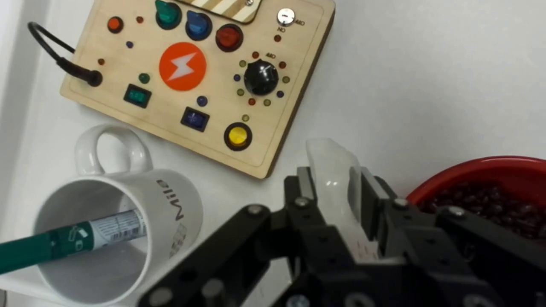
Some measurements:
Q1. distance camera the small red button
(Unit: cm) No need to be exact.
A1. 26 centimeters

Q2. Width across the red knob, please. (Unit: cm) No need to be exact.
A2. 2 centimeters

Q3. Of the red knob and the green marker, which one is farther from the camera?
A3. the red knob

